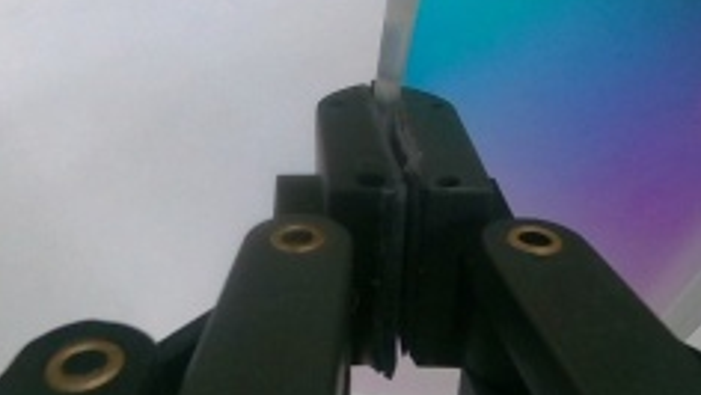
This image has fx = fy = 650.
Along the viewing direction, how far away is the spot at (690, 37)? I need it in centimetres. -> 11.9 centimetres
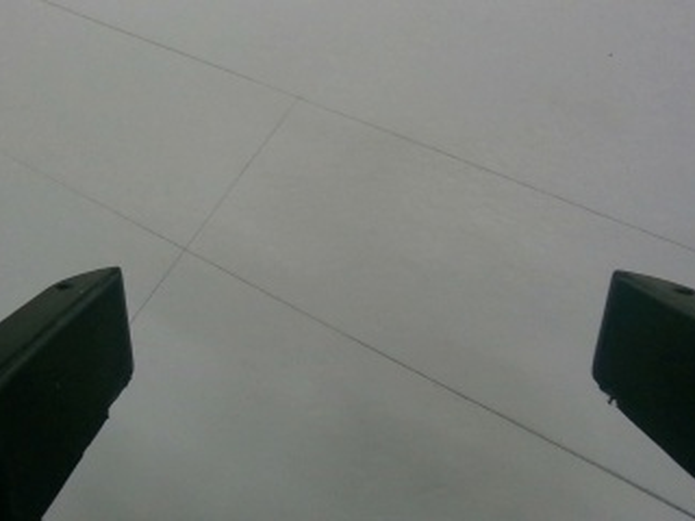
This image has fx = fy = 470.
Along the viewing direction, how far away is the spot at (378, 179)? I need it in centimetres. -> 20.9 centimetres
